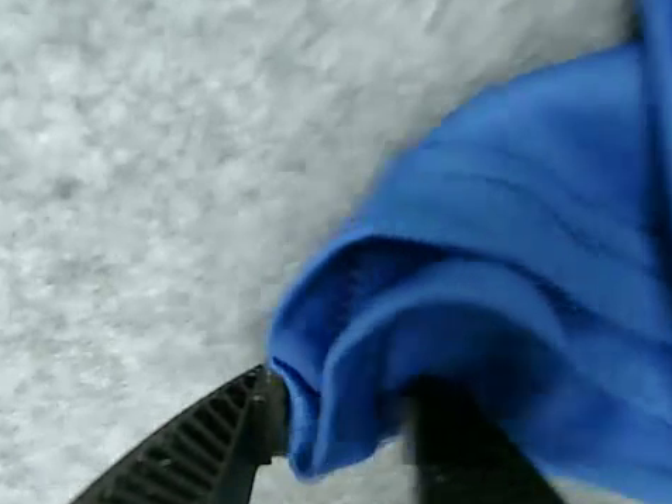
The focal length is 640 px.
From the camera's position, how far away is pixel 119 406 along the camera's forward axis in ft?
0.375

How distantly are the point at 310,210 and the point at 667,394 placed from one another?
6.9 centimetres

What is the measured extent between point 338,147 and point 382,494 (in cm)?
7.4

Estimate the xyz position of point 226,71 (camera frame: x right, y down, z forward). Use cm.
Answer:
(-1.5, -2.5, 8.9)

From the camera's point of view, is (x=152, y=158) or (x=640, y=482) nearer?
(x=152, y=158)

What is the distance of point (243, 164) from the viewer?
95mm

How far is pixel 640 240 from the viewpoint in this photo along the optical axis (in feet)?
0.347

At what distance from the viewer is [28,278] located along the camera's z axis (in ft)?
0.333

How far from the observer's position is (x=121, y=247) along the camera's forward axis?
0.330ft

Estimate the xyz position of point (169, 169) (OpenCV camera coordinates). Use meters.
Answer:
(-0.025, -0.012, 0.095)

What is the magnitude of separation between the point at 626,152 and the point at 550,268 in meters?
0.021

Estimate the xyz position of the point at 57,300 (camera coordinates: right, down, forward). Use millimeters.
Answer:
(-46, 8, 104)

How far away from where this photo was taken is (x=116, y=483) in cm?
8.9

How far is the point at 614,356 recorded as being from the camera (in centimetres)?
11.0

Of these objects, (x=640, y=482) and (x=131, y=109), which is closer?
(x=131, y=109)

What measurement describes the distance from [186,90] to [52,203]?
27 millimetres

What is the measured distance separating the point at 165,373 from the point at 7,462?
0.039m

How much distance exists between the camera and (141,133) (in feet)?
0.303

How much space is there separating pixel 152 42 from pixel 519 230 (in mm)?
59

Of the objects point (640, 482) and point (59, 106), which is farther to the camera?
point (640, 482)

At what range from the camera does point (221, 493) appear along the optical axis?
91mm
